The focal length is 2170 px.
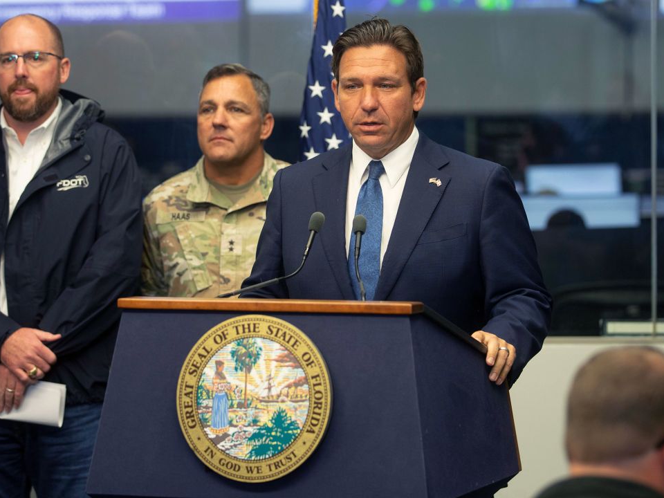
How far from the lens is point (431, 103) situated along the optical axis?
1112cm

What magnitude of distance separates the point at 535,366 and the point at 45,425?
3.71m

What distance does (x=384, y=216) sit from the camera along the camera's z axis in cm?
565

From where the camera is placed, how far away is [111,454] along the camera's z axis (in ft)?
14.7

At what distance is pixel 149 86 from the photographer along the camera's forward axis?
11.3 m

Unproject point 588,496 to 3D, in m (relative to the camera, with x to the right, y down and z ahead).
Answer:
(0.34, 0.33, 2.88)

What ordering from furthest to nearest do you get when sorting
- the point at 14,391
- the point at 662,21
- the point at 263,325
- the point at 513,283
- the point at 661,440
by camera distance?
1. the point at 662,21
2. the point at 14,391
3. the point at 513,283
4. the point at 263,325
5. the point at 661,440

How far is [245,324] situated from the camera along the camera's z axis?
4305 millimetres

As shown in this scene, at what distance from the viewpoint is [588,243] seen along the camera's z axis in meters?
10.9

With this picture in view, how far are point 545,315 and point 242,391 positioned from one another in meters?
1.48

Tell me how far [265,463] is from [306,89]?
5920 mm

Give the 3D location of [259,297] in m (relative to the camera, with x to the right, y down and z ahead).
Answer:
(-0.19, 0.13, 5.61)

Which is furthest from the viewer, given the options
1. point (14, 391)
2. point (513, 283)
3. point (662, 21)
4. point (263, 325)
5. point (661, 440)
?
point (662, 21)

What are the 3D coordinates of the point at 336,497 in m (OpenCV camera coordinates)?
(0.01, 0.48, 4.18)

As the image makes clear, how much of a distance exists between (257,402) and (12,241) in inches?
142

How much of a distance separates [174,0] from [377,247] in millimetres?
6002

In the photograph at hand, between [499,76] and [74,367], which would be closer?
[74,367]

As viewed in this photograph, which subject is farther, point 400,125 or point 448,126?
point 448,126

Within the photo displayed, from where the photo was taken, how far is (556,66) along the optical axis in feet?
36.4

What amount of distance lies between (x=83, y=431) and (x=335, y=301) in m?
3.52

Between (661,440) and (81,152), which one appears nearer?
(661,440)

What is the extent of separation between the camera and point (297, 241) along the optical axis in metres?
5.66

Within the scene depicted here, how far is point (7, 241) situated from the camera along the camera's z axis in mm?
7692
